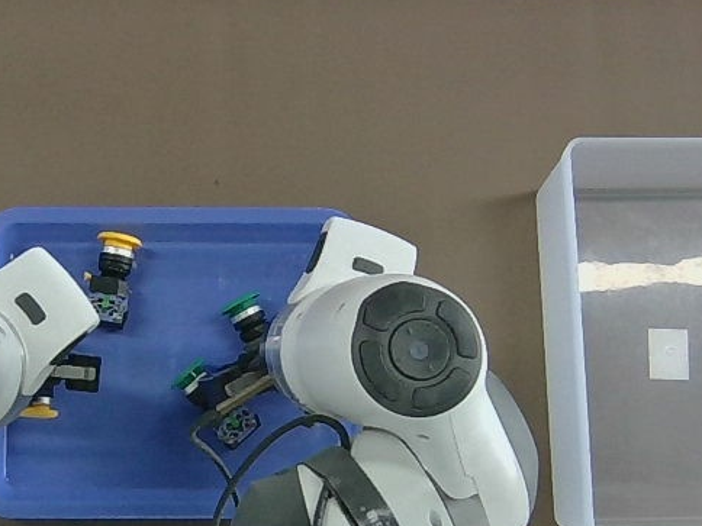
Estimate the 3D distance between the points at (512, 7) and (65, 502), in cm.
61.1
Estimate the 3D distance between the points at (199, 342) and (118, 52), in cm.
28.4
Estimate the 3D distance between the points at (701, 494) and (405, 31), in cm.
49.4
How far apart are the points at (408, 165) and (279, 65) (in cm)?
15.2
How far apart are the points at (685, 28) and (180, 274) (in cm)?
52.7
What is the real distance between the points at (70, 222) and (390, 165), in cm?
29.4
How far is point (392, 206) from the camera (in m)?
0.897
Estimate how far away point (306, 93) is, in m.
0.923
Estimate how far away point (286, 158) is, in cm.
90.5
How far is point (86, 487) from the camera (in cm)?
85.6
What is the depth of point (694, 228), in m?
0.896
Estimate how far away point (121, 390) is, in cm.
87.7
